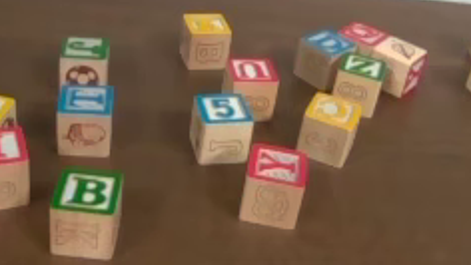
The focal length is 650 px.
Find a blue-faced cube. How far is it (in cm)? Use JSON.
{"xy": [82, 116], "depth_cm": 36.1}
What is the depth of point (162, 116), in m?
0.418
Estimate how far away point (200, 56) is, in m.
0.467
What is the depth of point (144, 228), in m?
0.333
